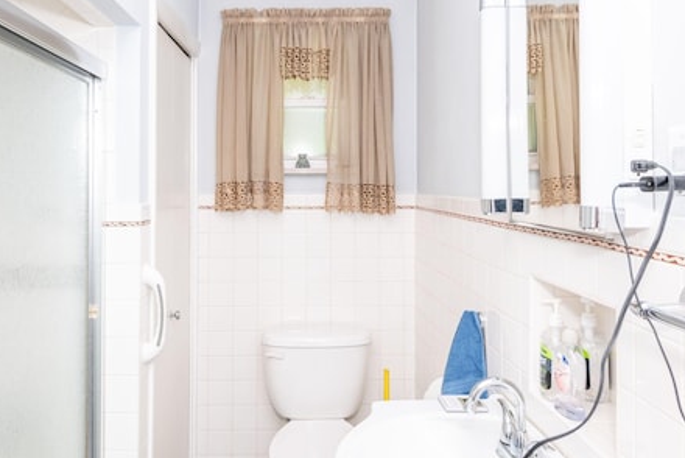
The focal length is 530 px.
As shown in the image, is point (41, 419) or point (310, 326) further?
point (310, 326)

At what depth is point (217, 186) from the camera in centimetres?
236

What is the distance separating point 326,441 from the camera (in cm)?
203

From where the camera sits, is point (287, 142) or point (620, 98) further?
point (287, 142)

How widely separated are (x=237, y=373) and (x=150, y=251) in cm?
94

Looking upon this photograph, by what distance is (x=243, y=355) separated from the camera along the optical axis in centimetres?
240

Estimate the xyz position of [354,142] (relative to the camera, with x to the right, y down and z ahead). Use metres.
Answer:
(0.05, -0.38, 2.39)

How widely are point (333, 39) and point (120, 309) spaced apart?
4.96 feet

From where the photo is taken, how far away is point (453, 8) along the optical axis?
6.20ft

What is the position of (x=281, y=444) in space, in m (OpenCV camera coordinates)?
(-0.24, 0.82, 2.00)

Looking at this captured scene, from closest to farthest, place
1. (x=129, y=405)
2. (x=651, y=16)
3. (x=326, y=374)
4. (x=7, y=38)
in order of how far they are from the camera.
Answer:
(x=651, y=16) < (x=7, y=38) < (x=129, y=405) < (x=326, y=374)

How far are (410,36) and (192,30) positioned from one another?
980 mm

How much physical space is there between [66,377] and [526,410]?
47.3 inches

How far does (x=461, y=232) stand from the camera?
185 centimetres

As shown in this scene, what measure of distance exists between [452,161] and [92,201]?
1219mm

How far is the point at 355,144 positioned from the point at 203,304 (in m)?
1.00

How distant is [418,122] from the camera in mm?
2469

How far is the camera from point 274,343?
7.19 feet

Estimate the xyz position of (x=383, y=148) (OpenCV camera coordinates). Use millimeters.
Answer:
(177, -356, 2401)

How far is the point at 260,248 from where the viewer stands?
2413 millimetres

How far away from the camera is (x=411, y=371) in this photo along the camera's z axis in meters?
2.48

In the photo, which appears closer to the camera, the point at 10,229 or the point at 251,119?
the point at 10,229

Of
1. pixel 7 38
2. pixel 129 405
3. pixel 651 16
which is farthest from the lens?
pixel 129 405
